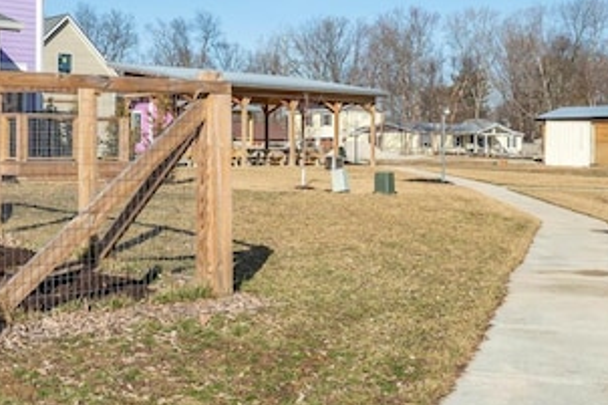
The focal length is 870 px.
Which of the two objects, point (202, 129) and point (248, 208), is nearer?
point (202, 129)

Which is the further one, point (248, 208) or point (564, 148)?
point (564, 148)

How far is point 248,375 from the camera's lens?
17.5 feet

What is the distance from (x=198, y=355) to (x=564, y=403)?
2286 millimetres

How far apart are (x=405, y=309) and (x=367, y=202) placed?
9.45m

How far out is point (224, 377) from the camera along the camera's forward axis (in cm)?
528

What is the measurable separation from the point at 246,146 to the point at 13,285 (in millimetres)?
24962

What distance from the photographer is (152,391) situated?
4.95 metres

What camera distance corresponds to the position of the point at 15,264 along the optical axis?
8.10 metres

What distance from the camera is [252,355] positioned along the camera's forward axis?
577cm

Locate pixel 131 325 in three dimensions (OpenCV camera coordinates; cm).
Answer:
(-119, 85, 630)

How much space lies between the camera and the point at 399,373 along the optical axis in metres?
5.50

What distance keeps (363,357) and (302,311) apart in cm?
133

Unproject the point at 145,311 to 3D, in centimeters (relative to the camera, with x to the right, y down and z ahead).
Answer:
(-117, 80, 673)

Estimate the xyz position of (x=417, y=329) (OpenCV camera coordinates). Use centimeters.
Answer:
(87, 96, 671)

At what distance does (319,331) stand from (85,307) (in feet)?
5.70

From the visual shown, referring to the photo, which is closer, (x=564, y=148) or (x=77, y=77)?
(x=77, y=77)

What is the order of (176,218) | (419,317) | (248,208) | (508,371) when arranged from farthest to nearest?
1. (248,208)
2. (176,218)
3. (419,317)
4. (508,371)

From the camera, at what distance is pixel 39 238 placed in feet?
33.3

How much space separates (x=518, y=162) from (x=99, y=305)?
160 ft

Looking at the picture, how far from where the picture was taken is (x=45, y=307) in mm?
6637

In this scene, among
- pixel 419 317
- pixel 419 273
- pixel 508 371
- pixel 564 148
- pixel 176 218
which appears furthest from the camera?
pixel 564 148

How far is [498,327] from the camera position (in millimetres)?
7043
